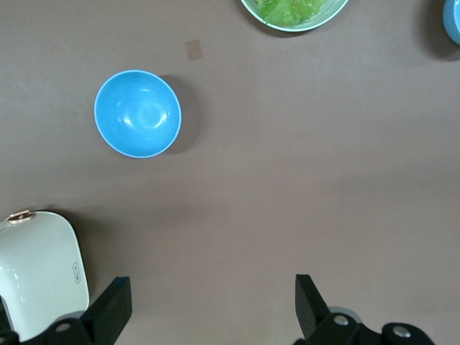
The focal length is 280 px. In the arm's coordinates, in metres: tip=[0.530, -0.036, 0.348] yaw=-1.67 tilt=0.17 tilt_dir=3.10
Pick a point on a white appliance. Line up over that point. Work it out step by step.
White appliance: pixel (44, 285)
Spot straight below the gripper: (224, 159)
Error right in the image ≈ -0.285 m
Error up in the image ≈ -0.172 m
Image right, in the arm's axes = (cos(yaw), sin(yaw)) = (cos(-1.67), sin(-1.67)) = (-0.099, -0.995)
Image up, in the arm's axes = (-sin(yaw), cos(yaw)) = (0.995, -0.099)
Move = error right × image right + error up × image up = -0.285 × (-0.099, -0.995) + (-0.172) × (0.995, -0.099) = (-0.143, 0.301) m
Target = tip + move = (0.530, -0.036) + (-0.143, 0.301) = (0.387, 0.265) m
Length of the move = √((-0.143)² + 0.301²) = 0.333 m
Lined up before moving (within 0.02 m)? 0.333 ≥ 0.02, so no
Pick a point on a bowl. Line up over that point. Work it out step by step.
Bowl: pixel (138, 114)
Spot straight below the gripper: (224, 159)
Error right in the image ≈ -0.148 m
Error up in the image ≈ 0.083 m
Image right, in the arm's axes = (cos(yaw), sin(yaw)) = (cos(-1.67), sin(-1.67)) = (-0.099, -0.995)
Image up, in the arm's axes = (-sin(yaw), cos(yaw)) = (0.995, -0.099)
Move = error right × image right + error up × image up = -0.148 × (-0.099, -0.995) + 0.083 × (0.995, -0.099) = (0.097, 0.139) m
Target = tip + move = (0.530, -0.036) + (0.097, 0.139) = (0.627, 0.103) m
Length of the move = √(0.097² + 0.139²) = 0.169 m
Lined up before moving (within 0.02 m)? 0.169 ≥ 0.02, so no
